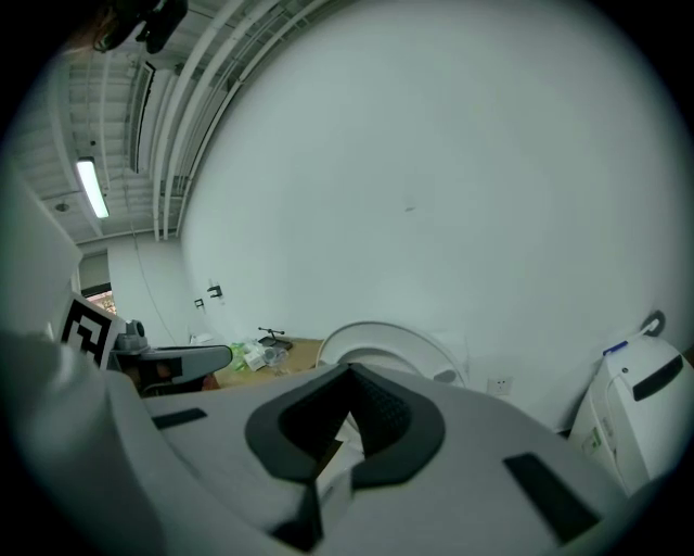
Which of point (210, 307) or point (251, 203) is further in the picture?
point (210, 307)

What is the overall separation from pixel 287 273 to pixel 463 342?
0.703 m

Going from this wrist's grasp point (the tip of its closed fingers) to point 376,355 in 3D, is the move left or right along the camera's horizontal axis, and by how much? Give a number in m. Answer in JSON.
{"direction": "right", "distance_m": 0.062}

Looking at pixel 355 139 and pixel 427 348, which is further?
pixel 355 139

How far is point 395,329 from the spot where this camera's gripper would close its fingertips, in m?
0.203

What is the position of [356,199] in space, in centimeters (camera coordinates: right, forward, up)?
(2.1, 49.4, 26.3)

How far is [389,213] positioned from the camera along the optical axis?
0.454 m

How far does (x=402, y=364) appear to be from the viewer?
0.282 metres

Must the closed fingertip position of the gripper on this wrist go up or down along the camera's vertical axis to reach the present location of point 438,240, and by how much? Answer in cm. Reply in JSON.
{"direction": "up", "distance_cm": 16.3}

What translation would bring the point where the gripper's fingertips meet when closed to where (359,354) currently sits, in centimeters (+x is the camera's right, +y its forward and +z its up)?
(2.8, 22.7, -10.4)

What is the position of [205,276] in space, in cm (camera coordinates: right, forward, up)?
(-160.9, 148.6, 5.5)

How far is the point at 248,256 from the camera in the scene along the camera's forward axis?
88.7 centimetres

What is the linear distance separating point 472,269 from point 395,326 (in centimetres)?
28.2

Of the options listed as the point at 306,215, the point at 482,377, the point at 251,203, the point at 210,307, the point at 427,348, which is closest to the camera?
the point at 427,348

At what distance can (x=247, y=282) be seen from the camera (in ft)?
3.128

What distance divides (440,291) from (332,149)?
59.4 centimetres

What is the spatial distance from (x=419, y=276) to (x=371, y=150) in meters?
0.415

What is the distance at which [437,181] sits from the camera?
36.9cm

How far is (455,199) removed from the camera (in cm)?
35.7

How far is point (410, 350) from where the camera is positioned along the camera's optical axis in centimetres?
27.2

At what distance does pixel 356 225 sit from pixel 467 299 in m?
0.401

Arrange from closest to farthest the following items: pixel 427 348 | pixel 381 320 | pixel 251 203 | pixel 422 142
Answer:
pixel 427 348
pixel 381 320
pixel 422 142
pixel 251 203

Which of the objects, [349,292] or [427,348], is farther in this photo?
[349,292]

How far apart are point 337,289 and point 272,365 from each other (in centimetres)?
40.8

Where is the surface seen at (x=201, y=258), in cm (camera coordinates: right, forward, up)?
(-169.0, 148.5, 25.4)

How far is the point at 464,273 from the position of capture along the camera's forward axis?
387mm

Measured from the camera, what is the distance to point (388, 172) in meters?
0.425
